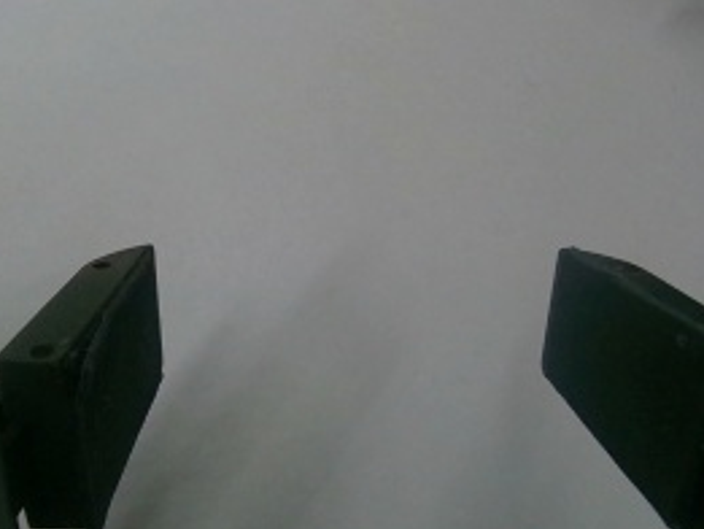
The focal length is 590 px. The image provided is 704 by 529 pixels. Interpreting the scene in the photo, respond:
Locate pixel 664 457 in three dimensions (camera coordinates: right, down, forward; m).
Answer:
(0.040, 0.025, 0.079)

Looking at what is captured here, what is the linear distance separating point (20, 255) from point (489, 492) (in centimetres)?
12.0

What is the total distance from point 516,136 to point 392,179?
49mm

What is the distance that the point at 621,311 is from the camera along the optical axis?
8.8 centimetres

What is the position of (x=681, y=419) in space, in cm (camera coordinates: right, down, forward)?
(4.1, 2.0, 7.7)

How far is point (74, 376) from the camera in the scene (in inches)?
2.51

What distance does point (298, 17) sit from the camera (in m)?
0.191

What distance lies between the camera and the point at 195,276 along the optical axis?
0.139 metres

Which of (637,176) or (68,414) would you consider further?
(637,176)

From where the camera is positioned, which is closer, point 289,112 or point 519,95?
point 289,112

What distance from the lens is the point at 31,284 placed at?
4.95 inches

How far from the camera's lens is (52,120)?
0.148m

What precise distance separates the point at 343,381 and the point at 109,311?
0.073 meters

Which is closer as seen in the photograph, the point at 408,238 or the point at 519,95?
the point at 408,238

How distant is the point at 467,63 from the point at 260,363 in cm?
12.9

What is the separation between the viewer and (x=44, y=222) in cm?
13.4

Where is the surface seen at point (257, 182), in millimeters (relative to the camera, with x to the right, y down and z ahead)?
(-26, -22, 156)

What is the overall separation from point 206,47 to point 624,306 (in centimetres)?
14.0

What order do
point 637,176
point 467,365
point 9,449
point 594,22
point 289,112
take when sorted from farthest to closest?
point 594,22 > point 637,176 > point 289,112 > point 467,365 > point 9,449

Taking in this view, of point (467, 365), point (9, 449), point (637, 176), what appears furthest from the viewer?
point (637, 176)

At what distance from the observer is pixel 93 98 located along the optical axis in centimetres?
15.4

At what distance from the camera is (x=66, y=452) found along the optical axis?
65 mm

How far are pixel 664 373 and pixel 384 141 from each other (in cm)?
11.3
